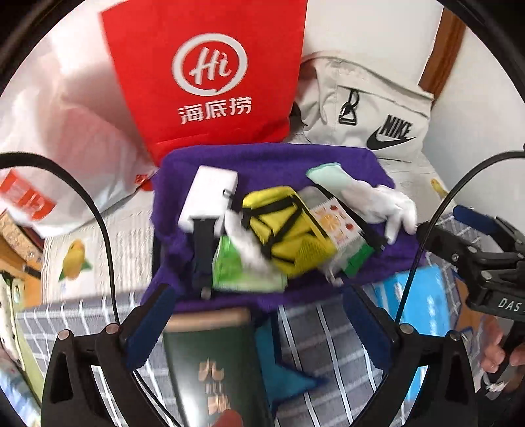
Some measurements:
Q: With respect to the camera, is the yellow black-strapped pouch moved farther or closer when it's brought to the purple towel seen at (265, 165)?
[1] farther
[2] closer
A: 1
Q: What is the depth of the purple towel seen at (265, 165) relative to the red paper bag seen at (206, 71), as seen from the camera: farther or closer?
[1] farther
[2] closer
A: 1
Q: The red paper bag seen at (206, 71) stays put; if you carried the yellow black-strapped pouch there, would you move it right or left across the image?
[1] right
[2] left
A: 2
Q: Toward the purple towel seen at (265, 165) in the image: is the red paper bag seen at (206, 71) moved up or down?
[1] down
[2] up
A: 1
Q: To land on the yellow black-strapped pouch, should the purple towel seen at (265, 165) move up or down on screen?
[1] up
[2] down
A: 2
